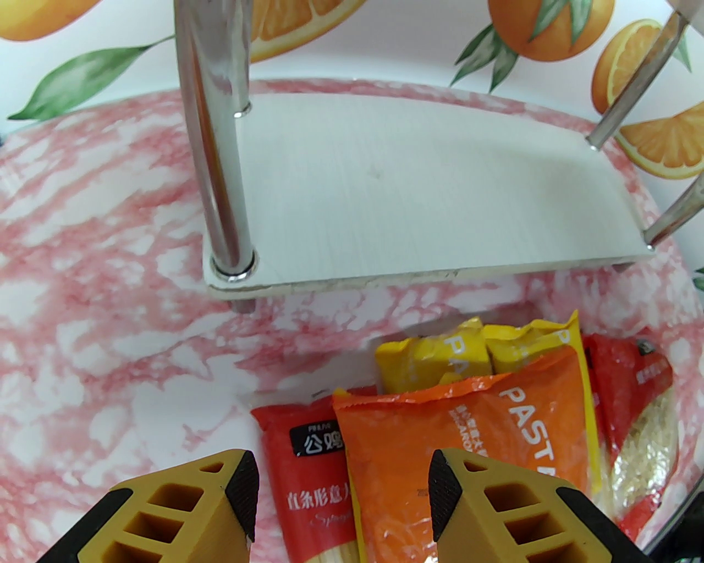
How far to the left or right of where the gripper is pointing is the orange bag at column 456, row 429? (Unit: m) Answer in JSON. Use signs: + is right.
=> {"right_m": 0.072}
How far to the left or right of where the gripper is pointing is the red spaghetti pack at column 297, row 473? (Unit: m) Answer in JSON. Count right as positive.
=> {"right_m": -0.019}
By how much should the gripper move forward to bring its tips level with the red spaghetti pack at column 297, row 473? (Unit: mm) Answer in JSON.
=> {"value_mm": 72}
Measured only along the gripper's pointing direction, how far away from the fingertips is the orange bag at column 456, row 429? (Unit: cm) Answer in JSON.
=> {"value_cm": 6.6}
